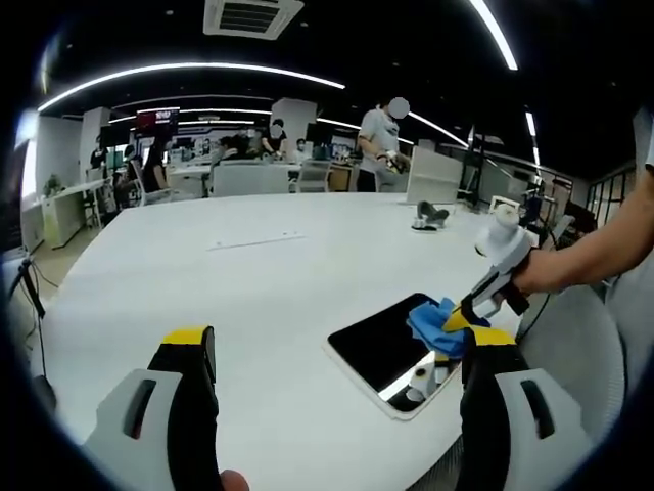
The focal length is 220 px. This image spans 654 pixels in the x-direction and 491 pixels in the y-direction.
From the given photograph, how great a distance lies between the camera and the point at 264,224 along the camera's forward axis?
2.383ft

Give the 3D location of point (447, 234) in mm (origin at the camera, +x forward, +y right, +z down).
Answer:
(845, 478, -24)

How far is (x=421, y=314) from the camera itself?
12.58 inches

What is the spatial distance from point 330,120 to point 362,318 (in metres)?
5.292

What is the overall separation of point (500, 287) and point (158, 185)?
2359mm

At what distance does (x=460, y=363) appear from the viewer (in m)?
0.242

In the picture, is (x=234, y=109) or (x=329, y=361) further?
(x=234, y=109)

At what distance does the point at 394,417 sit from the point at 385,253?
0.466m

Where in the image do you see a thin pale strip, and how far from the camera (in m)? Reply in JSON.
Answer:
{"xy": [258, 242], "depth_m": 0.586}

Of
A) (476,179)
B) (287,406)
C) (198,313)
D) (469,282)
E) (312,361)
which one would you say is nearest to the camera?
(287,406)

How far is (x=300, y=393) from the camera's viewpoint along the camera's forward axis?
0.664ft

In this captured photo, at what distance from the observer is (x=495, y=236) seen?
0.223m

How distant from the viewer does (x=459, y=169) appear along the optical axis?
1517mm

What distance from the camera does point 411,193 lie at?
1239 mm

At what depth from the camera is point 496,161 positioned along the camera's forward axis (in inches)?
160.98

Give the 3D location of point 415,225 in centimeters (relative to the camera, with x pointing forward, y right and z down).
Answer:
(85.4, 32.8, -6.1)

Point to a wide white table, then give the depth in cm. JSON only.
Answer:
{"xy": [255, 297], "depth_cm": 36.2}

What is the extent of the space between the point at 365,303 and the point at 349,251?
0.233 metres
